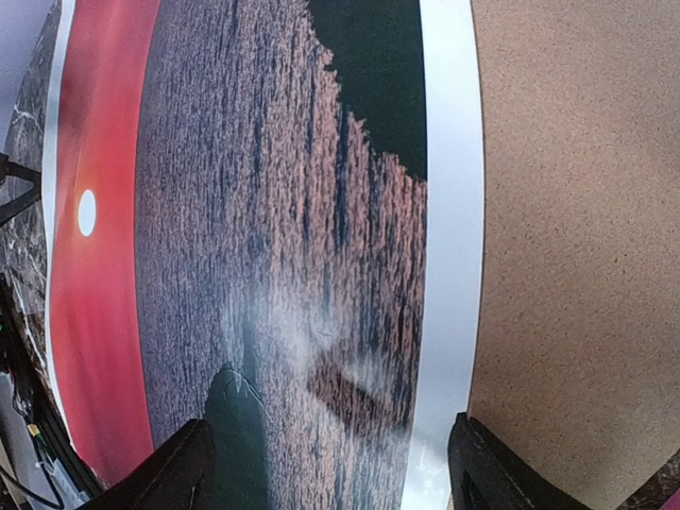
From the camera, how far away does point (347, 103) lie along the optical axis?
10.7 cm

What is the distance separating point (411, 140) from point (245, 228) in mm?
64

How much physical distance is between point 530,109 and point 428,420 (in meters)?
0.094

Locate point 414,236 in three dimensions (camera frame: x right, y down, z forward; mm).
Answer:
(24, -5, 100)

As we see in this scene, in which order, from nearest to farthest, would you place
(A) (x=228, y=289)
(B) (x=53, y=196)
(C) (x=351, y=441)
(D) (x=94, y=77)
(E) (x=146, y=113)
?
(C) (x=351, y=441) < (A) (x=228, y=289) < (E) (x=146, y=113) < (D) (x=94, y=77) < (B) (x=53, y=196)

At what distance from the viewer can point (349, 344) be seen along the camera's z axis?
0.111 metres

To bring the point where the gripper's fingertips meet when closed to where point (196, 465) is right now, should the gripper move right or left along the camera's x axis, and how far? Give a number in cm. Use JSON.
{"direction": "left", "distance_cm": 3.5}

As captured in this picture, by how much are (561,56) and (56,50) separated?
38.0cm

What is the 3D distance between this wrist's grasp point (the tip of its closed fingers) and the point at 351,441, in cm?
2.2

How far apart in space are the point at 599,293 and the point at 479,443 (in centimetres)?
5.0

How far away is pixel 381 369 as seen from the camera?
4.17 inches

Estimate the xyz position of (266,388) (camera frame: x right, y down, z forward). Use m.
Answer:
(-0.023, 0.048, 0.126)

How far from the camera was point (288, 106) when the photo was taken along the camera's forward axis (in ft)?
0.382

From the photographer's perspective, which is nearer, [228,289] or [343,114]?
[343,114]

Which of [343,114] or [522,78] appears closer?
[522,78]

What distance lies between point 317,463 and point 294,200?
9.4cm

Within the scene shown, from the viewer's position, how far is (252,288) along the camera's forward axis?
0.126 metres

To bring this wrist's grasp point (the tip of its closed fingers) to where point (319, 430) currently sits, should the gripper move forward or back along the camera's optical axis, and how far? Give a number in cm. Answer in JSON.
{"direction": "forward", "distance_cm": 2.3}

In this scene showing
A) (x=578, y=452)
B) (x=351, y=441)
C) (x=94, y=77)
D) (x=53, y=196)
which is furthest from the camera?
(x=53, y=196)

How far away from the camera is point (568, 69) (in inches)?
3.03

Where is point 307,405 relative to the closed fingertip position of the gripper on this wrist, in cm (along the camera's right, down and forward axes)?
(-0.8, 0.0, 2.5)

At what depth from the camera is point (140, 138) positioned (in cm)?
15.5

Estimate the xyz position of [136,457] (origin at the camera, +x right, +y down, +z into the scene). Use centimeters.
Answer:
(-11.7, 12.2, 17.6)

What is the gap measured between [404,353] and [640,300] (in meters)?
0.070

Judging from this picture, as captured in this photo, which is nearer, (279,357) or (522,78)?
(522,78)

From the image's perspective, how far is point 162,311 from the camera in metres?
0.151

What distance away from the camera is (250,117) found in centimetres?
12.5
